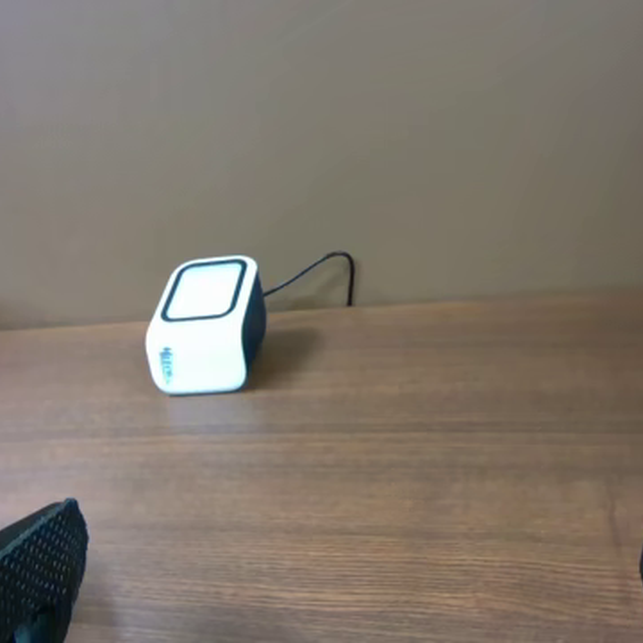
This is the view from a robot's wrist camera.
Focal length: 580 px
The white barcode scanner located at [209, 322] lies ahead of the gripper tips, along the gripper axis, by 15.1 inches.
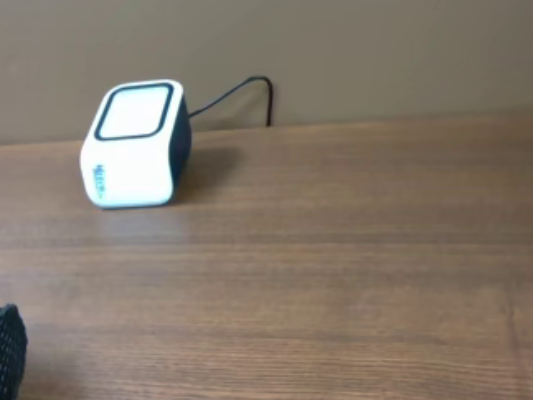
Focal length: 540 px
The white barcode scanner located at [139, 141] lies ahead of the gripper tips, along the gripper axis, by 15.1 inches.
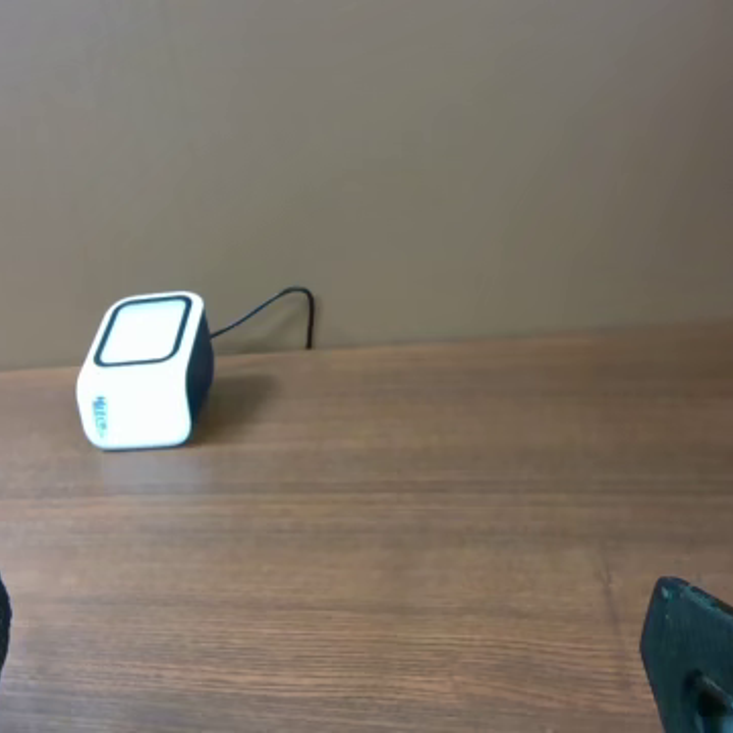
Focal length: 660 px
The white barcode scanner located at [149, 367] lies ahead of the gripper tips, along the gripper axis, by 15.1 inches.
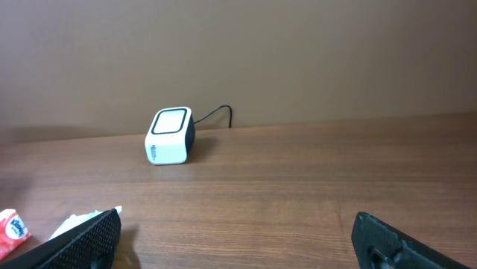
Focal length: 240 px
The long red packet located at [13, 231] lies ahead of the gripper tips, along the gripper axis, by 7.2 inches.
